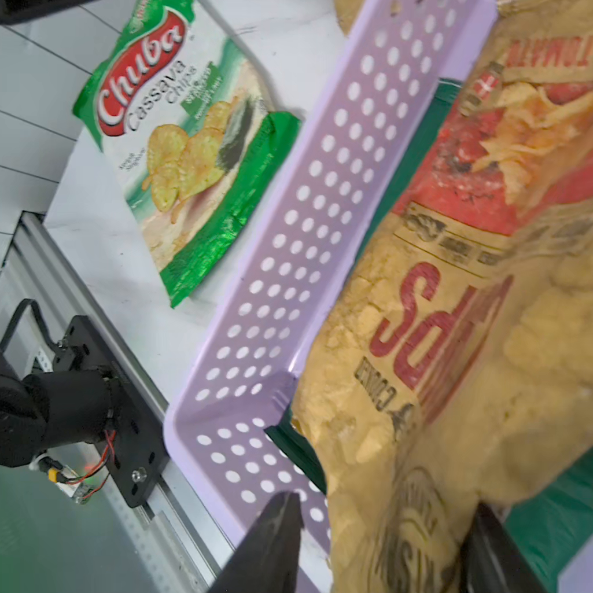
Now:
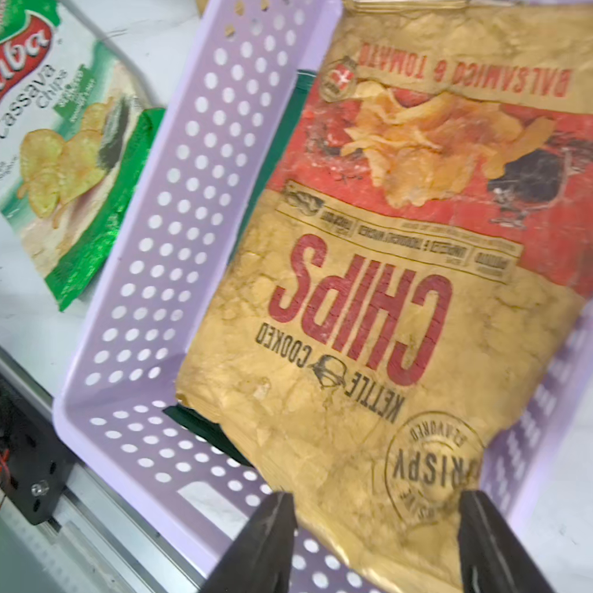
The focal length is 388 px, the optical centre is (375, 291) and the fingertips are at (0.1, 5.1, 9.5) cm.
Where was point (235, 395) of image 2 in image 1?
[324, 431]
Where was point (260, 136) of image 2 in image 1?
[390, 151]
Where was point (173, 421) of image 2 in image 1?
[271, 443]
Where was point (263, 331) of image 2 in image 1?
[362, 365]
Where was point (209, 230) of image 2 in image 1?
[326, 249]
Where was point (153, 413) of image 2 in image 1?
[253, 434]
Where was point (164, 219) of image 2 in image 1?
[287, 238]
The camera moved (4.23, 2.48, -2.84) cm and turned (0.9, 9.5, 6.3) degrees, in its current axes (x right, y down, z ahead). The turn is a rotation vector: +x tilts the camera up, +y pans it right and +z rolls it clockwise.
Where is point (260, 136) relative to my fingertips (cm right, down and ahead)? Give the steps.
Same point in image 1: (390, 151)
Lens distortion: small
Without the rotation = (390, 151) rotated by (-0.9, -9.5, -6.3) degrees = (310, 159)
Shift in x = 310 − 260 = 50 px
Pixels from centre = 310 − 375 = -65 px
Depth = (focal length × move right − pixels from centre × move ahead) ÷ shift = (388 × 4.23 − (-65) × (-2.84)) ÷ 50 = (1641.24 − 184.6) ÷ 50 = 1456.64 ÷ 50 = 29.1 cm
Right of the camera ≈ -8.6 cm
Down from the camera ≈ -10.8 cm
Offset = (right, down, depth) − fingertips = (-8.6, -10.8, 29.1) − (0.1, 5.1, 9.5) = (-8.7, -15.9, 19.6) cm
If I closed now, would that point be between the fingertips? no
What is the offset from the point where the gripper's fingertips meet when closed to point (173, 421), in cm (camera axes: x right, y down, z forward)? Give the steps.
Same point in image 1: (271, 443)
Lens distortion: small
Without the rotation = (271, 443) rotated by (-0.9, -9.5, -6.3) degrees = (217, 474)
Shift in y = 474 − 421 = 53 px
Pixels from centre = 474 − 291 = 183 px
Depth = (focal length × move down − pixels from centre × move ahead) ÷ shift = (388 × 2.48 − 183 × (-2.84)) ÷ 53 = (962.24 − (-519.72)) ÷ 53 = 1481.96 ÷ 53 = 28.0 cm
Right of the camera ≈ -14.6 cm
Down from the camera ≈ 8.7 cm
Offset = (right, down, depth) − fingertips = (-14.6, 8.7, 28.0) − (0.1, 5.1, 9.5) = (-14.7, 3.6, 18.5) cm
If I closed now, would that point be between the fingertips? no
